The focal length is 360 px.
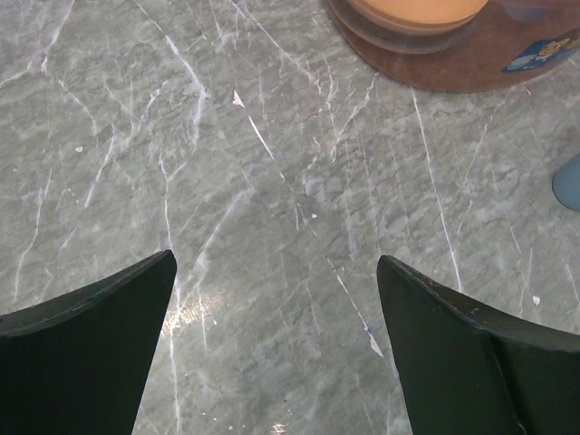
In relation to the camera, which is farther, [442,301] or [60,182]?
[60,182]

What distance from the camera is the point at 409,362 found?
0.112 metres

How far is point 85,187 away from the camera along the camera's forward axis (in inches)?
14.13

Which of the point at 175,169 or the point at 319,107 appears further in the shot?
the point at 319,107

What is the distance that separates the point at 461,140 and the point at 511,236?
12.2cm

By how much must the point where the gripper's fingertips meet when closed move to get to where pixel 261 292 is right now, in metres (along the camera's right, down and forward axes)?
(-0.020, 0.052, 0.192)

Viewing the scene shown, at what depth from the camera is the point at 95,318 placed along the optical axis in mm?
91

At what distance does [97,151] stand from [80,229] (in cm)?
8.6

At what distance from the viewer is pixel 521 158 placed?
0.414m

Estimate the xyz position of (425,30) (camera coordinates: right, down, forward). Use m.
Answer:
(0.154, -0.214, 0.397)

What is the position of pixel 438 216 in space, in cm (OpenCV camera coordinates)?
(16.1, -0.4, 38.2)

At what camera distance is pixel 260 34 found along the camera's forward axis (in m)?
0.438

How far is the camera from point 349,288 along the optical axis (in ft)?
1.147

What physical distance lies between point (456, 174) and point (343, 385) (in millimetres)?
258

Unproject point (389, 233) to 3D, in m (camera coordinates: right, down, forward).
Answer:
(0.105, 0.014, 0.371)

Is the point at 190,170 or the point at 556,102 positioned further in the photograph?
the point at 556,102

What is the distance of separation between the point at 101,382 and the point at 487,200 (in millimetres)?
409

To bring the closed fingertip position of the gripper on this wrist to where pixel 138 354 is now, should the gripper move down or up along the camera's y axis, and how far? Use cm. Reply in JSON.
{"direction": "down", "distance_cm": 2.7}

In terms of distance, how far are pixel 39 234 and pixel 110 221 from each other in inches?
2.62

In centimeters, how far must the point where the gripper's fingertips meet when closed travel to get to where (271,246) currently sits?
20.8

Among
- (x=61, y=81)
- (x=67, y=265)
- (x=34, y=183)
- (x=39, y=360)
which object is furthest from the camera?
(x=61, y=81)

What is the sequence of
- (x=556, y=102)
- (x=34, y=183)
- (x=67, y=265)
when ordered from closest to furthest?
1. (x=67, y=265)
2. (x=34, y=183)
3. (x=556, y=102)

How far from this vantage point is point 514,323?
0.078 m

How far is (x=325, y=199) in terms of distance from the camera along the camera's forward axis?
1.235ft

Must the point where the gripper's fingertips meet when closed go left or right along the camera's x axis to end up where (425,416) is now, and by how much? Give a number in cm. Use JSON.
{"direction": "right", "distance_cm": 4.4}

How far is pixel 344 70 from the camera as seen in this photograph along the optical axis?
43.2cm

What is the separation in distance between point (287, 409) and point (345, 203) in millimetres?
205
